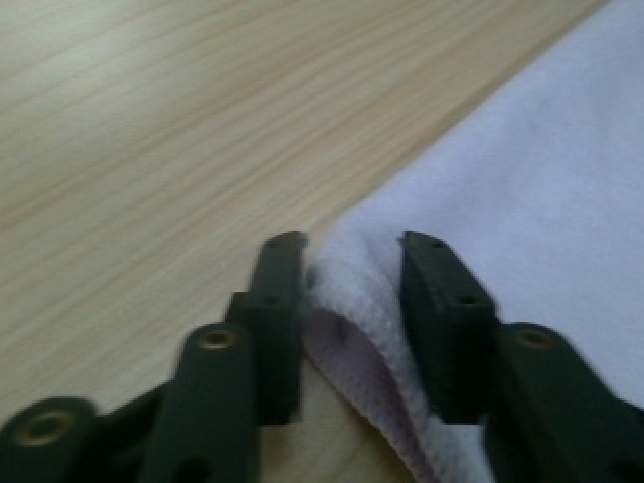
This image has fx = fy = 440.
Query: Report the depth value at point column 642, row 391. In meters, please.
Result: 0.103
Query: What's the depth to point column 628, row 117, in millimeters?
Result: 171
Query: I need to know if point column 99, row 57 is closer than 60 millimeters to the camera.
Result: No
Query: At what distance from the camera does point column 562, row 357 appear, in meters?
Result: 0.066
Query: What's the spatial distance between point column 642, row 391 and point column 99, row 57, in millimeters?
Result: 182
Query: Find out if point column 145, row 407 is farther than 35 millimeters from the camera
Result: Yes
